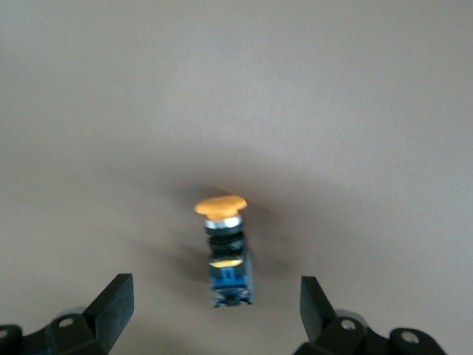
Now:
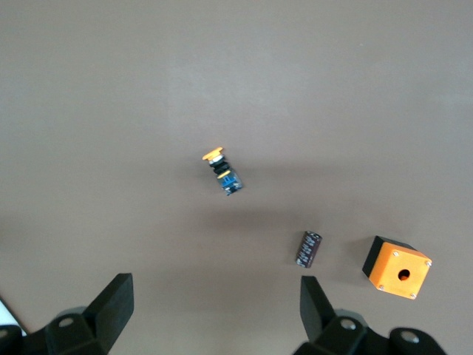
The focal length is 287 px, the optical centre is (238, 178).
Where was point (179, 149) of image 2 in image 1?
[159, 166]
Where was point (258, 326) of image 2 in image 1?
out of view
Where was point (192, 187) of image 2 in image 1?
[155, 248]
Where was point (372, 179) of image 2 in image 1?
out of view
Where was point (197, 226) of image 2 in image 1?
[134, 323]
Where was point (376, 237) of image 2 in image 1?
out of view
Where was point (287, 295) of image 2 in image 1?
out of view
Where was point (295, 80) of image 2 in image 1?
[453, 131]
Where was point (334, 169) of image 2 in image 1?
[447, 335]
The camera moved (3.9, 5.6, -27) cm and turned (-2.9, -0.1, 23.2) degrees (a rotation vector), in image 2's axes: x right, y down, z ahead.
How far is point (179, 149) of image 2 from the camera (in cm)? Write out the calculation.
Match in image 1: (159, 166)
Lens distortion: small
Without the rotation = (159, 166) rotated by (2.9, 0.1, -23.2) degrees = (158, 184)
Shift in y = 184 - 149 = 35 px
Pixels from centre = 184 - 178 = 6 px
Depth = (focal length * move down - pixels from centre * move ahead) / shift = (287 * 5.6 - 6 * (-27)) / 35 = (1607.2 - (-162)) / 35 = 1769.2 / 35 = 50.5 cm
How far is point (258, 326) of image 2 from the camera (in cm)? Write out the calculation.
Match in image 1: out of view, so can't triangulate
Depth by eye ≈ 57.5 cm
